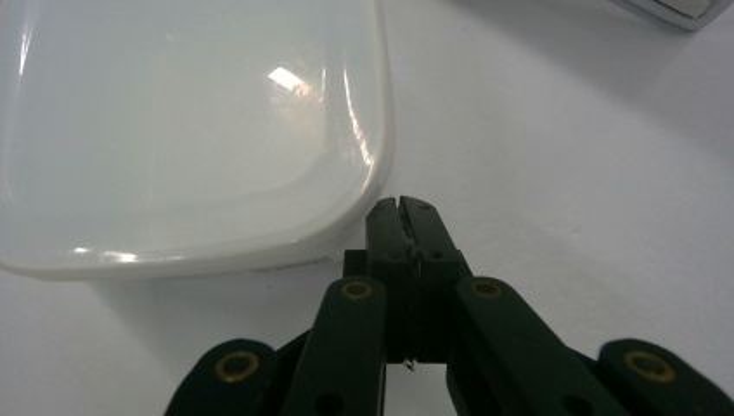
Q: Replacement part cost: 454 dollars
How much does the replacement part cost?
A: The replacement part costs 454 dollars.
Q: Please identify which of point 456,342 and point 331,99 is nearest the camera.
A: point 456,342
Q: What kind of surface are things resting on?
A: They are resting on a plain, pale, flat surface.
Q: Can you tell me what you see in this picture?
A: I see my gripper's closed jaws next to a glossy item with rounded corners, with part of another object just in view at the top right.
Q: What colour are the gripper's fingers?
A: The gripper's fingers are black.
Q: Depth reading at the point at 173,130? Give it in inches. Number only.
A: 6.7
